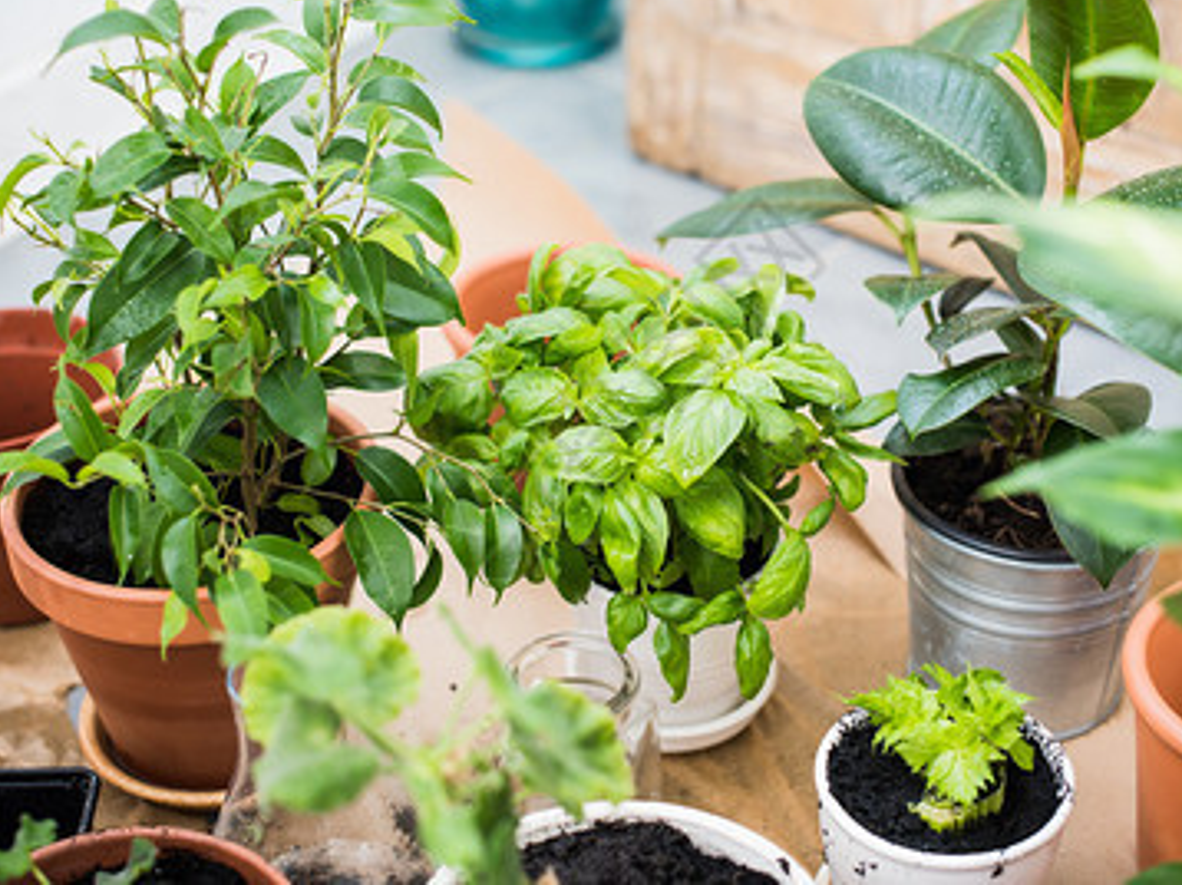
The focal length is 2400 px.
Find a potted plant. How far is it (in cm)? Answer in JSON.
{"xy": [229, 348], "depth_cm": 103.5}
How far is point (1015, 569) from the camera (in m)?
1.14
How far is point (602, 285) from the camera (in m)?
1.15
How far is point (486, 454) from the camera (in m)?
1.10
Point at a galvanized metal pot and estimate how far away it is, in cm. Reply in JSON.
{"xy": [1021, 615], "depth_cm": 115.7}
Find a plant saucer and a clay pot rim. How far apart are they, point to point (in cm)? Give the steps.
Plant saucer: pixel (133, 780), depth ≈ 116.6 cm
Clay pot rim: pixel (123, 592), depth ≈ 106.9 cm
Difference in the image plane ≈ 10.1 cm
Depth difference = 116.6 - 106.9 = 9.7 cm
Straight-line distance = sqrt(difference in the image plane^2 + depth difference^2) = sqrt(10.1^2 + 9.7^2) = 14.0 cm
